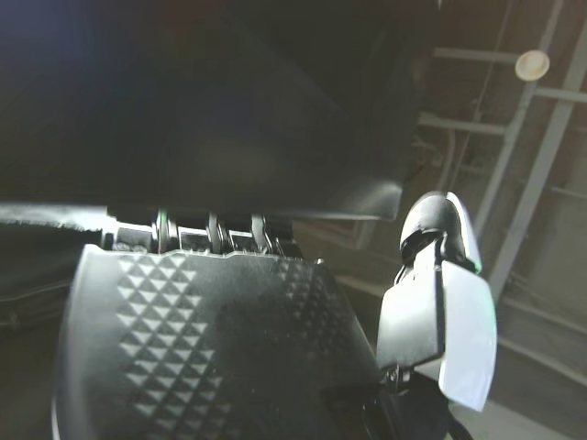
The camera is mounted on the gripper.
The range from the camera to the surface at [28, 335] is 50 centimetres.
